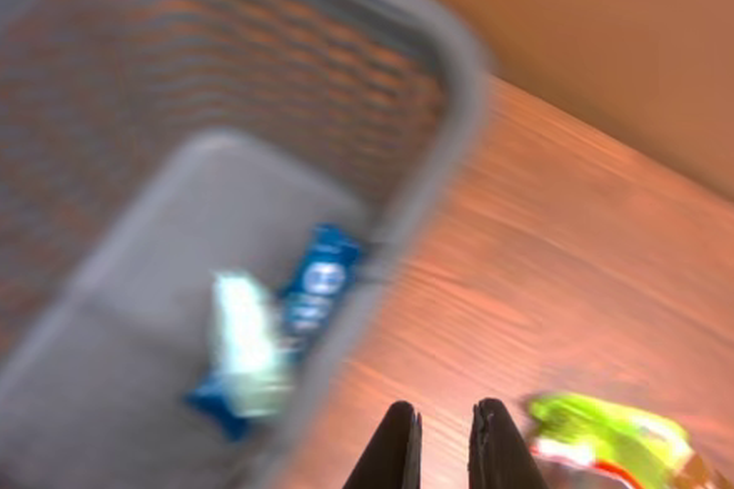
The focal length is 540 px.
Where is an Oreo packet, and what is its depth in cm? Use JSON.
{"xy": [322, 279], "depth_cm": 48.6}
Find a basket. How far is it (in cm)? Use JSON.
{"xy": [186, 94], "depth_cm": 50.4}
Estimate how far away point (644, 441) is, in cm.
50.5
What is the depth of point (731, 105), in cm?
55.8
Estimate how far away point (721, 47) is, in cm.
51.3
